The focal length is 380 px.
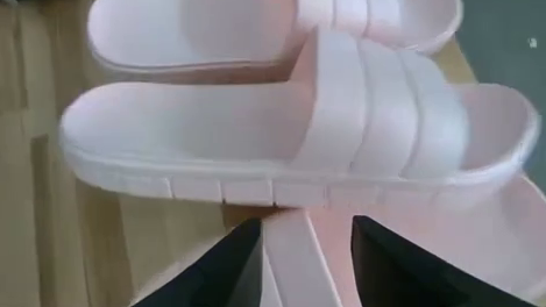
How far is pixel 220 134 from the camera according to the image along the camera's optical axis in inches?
7.72

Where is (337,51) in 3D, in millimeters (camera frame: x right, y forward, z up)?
(34, 200, 54)

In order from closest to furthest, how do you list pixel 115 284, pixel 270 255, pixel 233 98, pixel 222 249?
pixel 222 249 < pixel 270 255 < pixel 233 98 < pixel 115 284

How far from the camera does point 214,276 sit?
0.068 meters

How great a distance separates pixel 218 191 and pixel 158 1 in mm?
154

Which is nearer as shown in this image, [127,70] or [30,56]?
[127,70]

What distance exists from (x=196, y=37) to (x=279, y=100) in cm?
9.2

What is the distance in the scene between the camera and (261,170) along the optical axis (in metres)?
0.185

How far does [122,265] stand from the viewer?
368 mm

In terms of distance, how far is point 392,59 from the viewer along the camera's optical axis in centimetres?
20.4

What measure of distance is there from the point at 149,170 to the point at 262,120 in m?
0.062

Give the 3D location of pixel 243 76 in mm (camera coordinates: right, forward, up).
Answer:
(-19, 251, 51)

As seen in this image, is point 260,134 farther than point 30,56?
No

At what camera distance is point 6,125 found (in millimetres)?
429

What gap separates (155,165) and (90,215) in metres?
0.248

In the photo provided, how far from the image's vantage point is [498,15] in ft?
5.125

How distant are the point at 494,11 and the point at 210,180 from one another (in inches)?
70.28

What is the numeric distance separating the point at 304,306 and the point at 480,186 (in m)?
0.104

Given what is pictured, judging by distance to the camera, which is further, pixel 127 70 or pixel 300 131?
pixel 127 70

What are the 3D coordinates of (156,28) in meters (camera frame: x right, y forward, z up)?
(-0.078, 0.257, 0.084)

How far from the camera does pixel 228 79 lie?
0.253 metres

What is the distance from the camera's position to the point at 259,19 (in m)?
0.261

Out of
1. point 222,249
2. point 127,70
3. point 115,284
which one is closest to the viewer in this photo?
point 222,249
